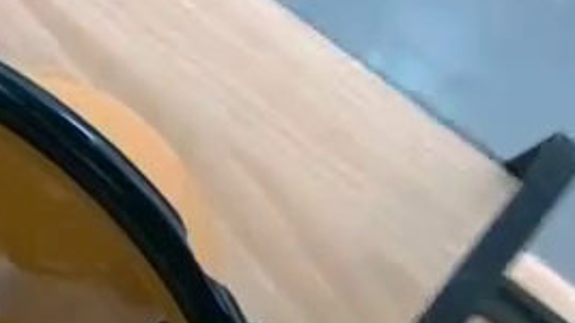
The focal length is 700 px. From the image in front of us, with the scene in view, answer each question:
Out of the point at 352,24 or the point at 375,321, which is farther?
the point at 352,24

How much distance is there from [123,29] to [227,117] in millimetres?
49

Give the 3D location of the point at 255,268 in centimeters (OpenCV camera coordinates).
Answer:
(-1.1, 3.5, 22.7)

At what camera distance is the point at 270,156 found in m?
0.24

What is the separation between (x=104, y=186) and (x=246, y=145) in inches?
6.21

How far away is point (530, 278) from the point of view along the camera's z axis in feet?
1.25

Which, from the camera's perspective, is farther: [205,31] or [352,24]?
[352,24]

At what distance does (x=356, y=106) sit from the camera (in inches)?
9.57

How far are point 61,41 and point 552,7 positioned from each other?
48.07 inches

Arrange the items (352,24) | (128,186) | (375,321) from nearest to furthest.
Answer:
1. (128,186)
2. (375,321)
3. (352,24)

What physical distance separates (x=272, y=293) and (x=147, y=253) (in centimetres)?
14.9

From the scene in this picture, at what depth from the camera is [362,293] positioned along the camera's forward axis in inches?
8.98

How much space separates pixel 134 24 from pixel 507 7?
1.16m

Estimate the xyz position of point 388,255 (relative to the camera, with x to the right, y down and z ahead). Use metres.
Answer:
(0.032, 0.031, 0.233)

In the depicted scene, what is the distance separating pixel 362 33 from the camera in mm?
1244

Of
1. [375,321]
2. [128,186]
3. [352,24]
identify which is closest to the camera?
[128,186]

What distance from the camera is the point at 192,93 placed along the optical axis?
0.24 meters

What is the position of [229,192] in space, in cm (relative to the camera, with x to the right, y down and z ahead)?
(-2.0, 1.0, 23.2)

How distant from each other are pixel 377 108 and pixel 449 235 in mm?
47

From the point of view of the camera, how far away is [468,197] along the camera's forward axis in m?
0.24

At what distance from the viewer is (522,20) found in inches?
51.45

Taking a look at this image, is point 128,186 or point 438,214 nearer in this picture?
point 128,186

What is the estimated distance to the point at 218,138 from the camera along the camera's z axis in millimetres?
237
